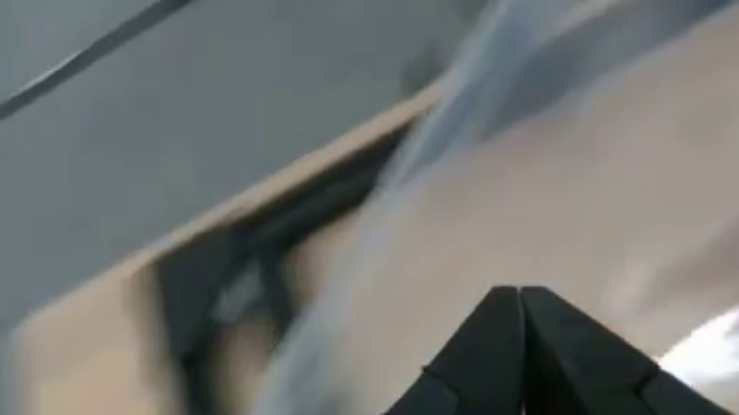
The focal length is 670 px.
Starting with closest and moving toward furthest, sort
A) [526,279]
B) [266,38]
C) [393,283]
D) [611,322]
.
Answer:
[611,322]
[526,279]
[393,283]
[266,38]

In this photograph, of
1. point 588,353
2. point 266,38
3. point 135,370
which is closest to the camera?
point 588,353

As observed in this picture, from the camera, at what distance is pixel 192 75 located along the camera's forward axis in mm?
1760

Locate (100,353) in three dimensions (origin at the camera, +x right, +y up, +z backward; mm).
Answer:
(-137, -76, -371)

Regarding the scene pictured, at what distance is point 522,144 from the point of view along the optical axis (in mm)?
321

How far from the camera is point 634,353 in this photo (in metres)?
0.076

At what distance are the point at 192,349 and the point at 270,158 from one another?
123.3cm

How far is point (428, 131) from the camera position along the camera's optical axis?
0.336 metres

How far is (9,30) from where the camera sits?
85.57 inches

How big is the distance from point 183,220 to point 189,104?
0.317 meters

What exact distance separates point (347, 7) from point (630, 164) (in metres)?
1.424

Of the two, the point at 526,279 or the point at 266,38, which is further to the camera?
the point at 266,38

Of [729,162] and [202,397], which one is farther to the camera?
[202,397]

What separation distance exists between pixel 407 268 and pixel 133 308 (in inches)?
5.73

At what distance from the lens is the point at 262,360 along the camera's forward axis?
327 mm

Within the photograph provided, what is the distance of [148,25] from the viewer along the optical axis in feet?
6.264

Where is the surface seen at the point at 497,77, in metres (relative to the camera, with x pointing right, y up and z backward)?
(0.063, 0.064, -0.327)

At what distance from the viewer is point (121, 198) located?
5.552ft

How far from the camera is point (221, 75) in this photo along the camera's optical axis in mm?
1718

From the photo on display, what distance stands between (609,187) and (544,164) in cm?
3.3

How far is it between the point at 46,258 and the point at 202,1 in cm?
75.9

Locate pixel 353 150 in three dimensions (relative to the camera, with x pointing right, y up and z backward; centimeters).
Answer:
(-0.7, 2.9, -35.1)

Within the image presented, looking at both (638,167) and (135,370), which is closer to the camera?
(638,167)
